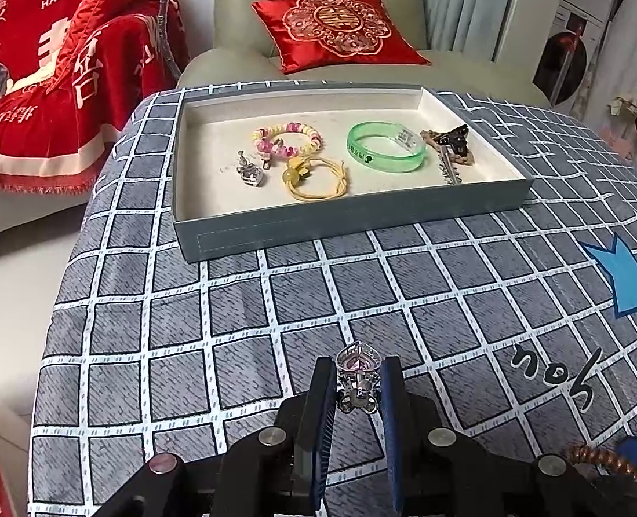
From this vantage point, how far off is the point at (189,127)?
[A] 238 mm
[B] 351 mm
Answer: [B] 351 mm
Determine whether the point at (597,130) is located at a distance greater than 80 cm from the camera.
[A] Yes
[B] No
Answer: [A] Yes
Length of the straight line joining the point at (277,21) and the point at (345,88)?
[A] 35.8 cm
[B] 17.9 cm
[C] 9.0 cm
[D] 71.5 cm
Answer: [D] 71.5 cm
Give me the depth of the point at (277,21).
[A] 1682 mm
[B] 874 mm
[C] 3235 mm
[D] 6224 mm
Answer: [B] 874 mm
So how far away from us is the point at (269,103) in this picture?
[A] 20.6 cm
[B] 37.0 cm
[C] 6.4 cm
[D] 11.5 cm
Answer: [B] 37.0 cm
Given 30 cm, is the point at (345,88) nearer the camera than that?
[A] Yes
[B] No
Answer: [B] No
